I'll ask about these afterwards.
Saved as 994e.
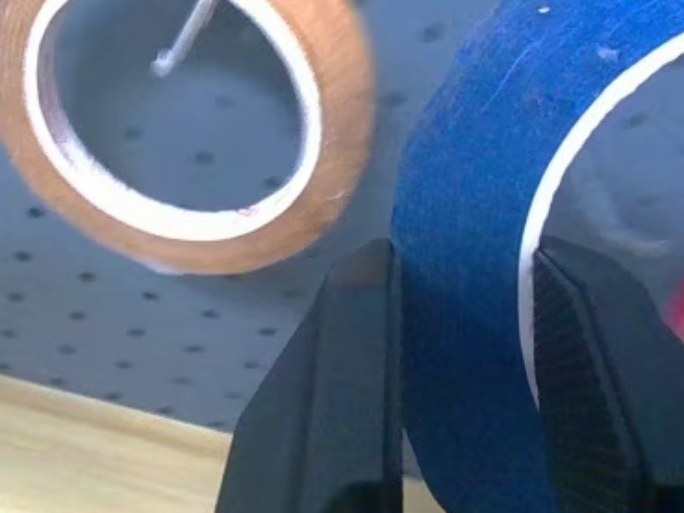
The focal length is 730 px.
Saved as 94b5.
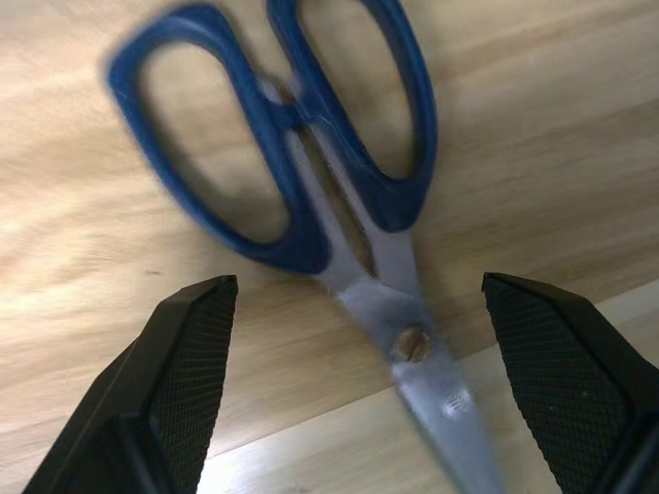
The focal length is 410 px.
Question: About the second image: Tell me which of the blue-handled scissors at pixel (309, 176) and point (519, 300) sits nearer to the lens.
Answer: Point (519, 300).

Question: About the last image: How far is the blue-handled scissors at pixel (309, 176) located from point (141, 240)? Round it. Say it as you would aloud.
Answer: Two inches.

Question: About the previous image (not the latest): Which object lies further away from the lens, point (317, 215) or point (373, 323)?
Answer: Point (317, 215).

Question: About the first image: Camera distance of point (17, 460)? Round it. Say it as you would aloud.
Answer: Twelve inches.

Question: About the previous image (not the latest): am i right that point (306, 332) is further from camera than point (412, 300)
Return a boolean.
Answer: False

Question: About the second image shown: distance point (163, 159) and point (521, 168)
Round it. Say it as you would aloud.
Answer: Four inches.

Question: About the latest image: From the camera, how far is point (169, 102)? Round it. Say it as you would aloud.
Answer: Four inches.

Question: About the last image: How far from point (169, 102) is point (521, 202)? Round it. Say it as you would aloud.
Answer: Four inches.

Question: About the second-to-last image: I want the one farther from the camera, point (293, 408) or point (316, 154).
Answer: Point (316, 154).

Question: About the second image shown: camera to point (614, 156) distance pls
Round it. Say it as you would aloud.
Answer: Five inches.

